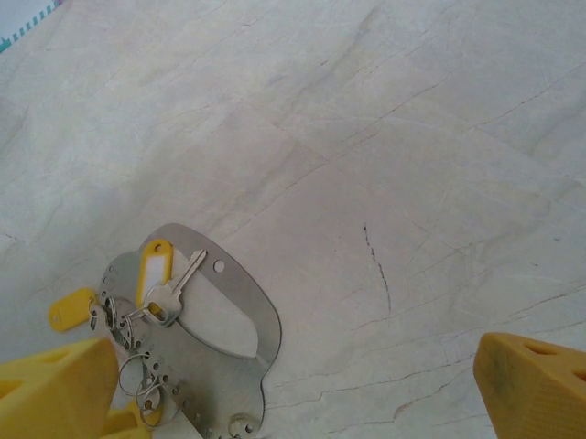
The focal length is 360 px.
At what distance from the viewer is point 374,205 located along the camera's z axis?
189mm

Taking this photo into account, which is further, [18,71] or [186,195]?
[18,71]

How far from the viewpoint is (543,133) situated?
16.5cm

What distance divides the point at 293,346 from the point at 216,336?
0.048 meters

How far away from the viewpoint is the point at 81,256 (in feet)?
0.892

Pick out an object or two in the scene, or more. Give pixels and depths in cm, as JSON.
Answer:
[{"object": "plate", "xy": [261, 320], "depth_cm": 19.8}]

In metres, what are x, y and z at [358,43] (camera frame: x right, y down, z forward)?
(0.043, -0.109, 0.220)

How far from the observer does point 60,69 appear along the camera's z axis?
359mm

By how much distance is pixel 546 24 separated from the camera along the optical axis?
0.582ft

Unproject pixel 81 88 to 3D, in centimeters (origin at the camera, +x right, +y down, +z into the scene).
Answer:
(-19.4, -12.4, 33.4)

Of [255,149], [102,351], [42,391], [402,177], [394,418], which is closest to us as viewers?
[42,391]

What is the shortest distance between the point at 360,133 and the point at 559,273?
11.6cm

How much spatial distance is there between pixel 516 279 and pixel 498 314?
17 millimetres

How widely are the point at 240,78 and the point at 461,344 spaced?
8.38 inches

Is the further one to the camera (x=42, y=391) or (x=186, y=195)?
(x=186, y=195)

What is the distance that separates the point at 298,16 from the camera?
0.246 meters

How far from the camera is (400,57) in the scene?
205 millimetres

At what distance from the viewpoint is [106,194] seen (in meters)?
0.279
